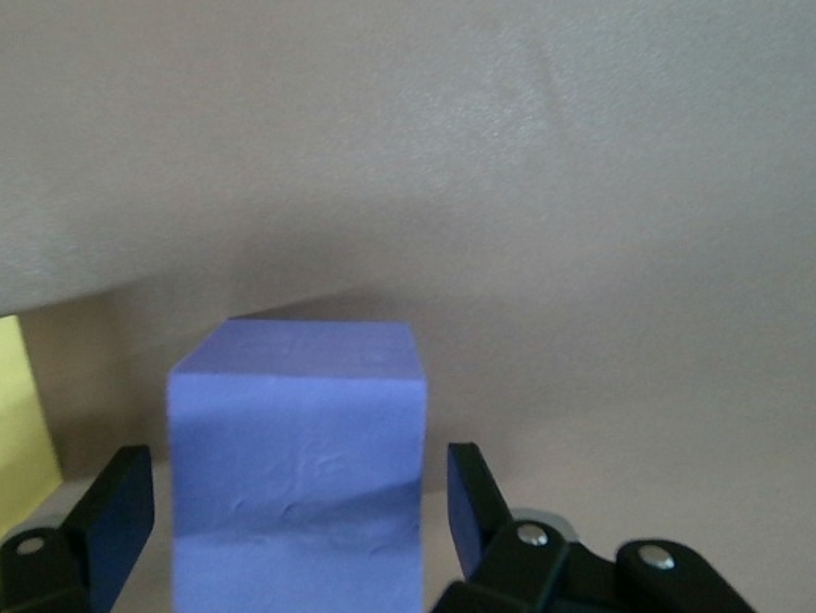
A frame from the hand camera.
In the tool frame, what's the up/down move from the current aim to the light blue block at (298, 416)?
23 mm up
